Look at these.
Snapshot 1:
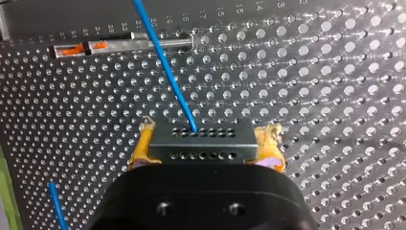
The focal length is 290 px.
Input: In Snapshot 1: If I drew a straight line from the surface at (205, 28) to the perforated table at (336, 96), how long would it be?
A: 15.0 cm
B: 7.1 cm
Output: A: 15.0 cm
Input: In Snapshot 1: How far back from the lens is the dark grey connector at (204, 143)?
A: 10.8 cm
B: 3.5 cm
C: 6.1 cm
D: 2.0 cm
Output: A: 10.8 cm
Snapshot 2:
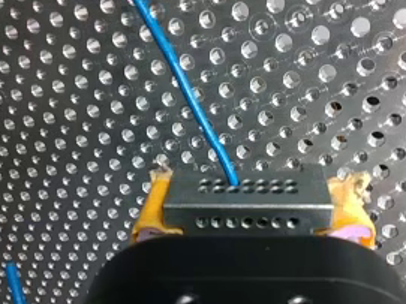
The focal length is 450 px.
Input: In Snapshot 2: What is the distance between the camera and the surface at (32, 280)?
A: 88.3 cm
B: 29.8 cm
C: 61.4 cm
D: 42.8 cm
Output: D: 42.8 cm
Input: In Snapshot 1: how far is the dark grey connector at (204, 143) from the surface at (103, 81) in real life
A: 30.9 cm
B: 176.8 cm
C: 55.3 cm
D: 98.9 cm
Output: A: 30.9 cm
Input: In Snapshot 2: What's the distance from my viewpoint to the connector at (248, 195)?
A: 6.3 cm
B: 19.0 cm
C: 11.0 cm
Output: C: 11.0 cm
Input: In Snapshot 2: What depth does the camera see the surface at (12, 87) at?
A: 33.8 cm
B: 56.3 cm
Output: A: 33.8 cm
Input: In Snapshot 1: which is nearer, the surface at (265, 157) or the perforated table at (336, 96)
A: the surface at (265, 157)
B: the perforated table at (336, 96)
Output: A: the surface at (265, 157)
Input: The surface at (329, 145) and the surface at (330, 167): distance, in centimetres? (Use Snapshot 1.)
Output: 2.4 cm
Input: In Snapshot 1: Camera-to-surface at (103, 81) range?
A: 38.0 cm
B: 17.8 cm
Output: A: 38.0 cm
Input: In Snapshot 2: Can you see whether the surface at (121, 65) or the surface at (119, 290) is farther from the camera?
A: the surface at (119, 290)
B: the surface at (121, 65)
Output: B: the surface at (121, 65)
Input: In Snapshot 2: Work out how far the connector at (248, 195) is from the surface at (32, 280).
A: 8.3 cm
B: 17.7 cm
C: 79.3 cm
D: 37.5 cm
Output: D: 37.5 cm
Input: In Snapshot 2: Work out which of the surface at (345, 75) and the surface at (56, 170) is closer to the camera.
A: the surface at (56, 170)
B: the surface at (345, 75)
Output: B: the surface at (345, 75)
